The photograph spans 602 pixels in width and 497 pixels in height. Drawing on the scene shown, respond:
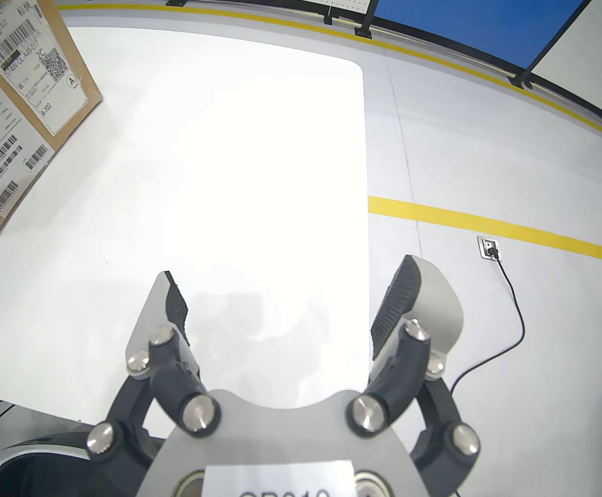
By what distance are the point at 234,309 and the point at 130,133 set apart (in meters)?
0.27

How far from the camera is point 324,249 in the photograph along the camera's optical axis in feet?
0.84

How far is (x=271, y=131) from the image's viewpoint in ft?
1.04

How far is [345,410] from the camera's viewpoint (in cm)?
5.9

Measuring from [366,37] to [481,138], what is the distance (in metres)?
1.22

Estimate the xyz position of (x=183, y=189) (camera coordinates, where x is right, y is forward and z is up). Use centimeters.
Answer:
(-12.7, 26.4, 6.1)

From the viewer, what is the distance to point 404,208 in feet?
3.30

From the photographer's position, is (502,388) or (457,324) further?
(502,388)

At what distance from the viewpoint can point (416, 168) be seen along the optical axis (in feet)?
3.74

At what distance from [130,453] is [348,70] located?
1.753 feet

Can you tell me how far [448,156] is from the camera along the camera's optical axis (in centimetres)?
121.6

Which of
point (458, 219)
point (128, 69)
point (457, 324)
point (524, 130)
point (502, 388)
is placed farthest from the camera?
point (524, 130)

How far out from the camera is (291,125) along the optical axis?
0.33 metres

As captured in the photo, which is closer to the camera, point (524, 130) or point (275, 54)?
point (275, 54)

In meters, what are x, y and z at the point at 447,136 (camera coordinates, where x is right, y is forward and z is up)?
(0.918, 1.289, 0.629)

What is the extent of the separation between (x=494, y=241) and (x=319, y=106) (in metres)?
1.12

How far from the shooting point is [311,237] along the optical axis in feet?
0.85

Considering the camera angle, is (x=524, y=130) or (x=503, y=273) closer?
(x=503, y=273)

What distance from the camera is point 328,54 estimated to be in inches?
61.45

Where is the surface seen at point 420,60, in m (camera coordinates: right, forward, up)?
(1.007, 1.661, 1.425)

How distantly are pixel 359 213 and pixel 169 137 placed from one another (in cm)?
26.4

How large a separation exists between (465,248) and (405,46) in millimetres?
1798

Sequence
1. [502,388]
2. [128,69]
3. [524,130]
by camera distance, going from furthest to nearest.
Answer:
1. [524,130]
2. [502,388]
3. [128,69]
